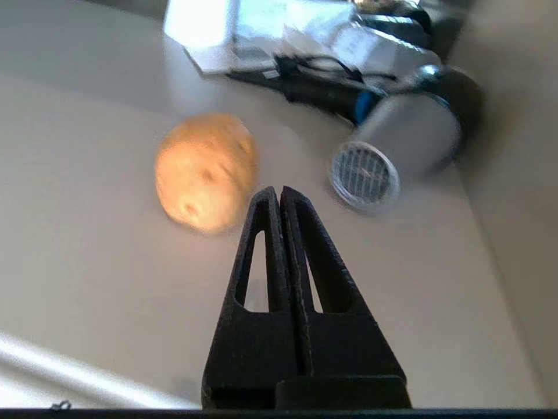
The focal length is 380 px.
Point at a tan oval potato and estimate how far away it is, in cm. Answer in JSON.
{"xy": [206, 162], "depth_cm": 21.0}
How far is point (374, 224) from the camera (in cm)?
27.5
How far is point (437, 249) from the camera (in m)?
0.264
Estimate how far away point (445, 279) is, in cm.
24.3
